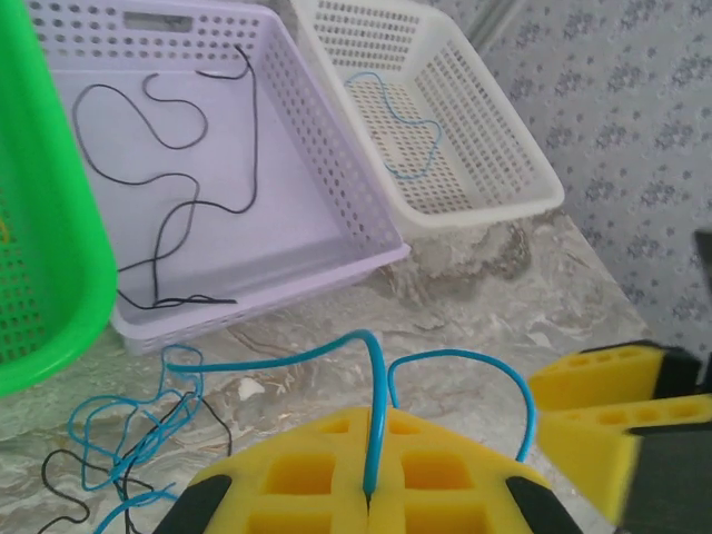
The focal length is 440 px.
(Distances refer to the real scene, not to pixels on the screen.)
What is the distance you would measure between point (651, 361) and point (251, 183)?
39.0 cm

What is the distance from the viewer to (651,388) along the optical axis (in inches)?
8.00

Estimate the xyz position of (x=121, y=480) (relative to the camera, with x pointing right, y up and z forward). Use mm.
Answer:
(-167, -148, 301)

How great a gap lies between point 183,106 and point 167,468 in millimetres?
365

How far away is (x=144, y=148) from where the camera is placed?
431 millimetres

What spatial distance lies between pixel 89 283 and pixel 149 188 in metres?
0.175

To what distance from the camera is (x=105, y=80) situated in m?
0.447

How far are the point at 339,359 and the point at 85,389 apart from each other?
0.207 meters

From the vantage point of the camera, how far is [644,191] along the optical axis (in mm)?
675

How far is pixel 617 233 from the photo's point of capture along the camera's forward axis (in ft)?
2.367

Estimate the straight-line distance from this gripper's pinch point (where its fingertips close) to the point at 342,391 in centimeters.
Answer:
31.9

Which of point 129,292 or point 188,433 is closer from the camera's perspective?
point 188,433

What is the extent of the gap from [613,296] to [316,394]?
500 mm

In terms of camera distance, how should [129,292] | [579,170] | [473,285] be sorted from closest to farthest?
[129,292]
[473,285]
[579,170]

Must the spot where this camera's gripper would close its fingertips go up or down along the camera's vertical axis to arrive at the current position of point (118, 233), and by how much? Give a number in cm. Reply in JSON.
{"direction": "up", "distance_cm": 6.5}

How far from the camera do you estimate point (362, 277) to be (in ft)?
1.504

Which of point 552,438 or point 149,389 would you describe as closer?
point 552,438

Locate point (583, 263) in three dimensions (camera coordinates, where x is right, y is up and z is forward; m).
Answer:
(0.338, 0.007, 0.661)

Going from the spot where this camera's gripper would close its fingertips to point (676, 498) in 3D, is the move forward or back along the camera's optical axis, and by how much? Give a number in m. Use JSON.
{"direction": "forward", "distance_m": 0.054}

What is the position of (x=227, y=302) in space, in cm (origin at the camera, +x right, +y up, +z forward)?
(-9.6, -2.5, 31.3)

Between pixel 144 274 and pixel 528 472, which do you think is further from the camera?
pixel 144 274

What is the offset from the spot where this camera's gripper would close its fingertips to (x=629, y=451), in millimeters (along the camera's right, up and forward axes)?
(91, -28, 56)

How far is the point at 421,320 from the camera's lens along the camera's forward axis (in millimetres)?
478

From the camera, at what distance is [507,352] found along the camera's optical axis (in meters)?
0.510

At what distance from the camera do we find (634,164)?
2.218ft

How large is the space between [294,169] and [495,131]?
0.279 m

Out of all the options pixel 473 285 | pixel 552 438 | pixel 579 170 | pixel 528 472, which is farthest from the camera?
pixel 579 170
